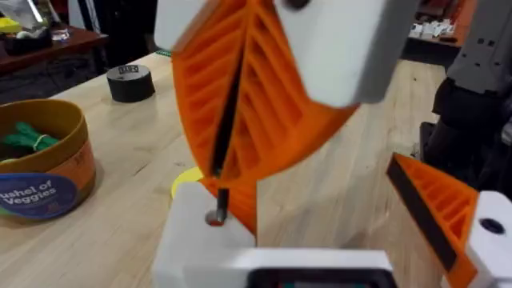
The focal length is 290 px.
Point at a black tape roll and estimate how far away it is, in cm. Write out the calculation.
Location: (130, 81)
Endpoints: (109, 88), (151, 78)
Span in the image = sqrt((151 - 109)**2 + (88 - 78)**2) = 43 px
True span ~ 8.3 cm
Depth = focal length * true span / span in the image = 290 * 8.3 / 43 = 56.0 cm
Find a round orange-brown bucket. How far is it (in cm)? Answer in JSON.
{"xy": [46, 178], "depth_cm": 30.9}
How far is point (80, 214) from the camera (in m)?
0.357
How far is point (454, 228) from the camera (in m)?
0.141
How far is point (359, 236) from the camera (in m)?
0.346
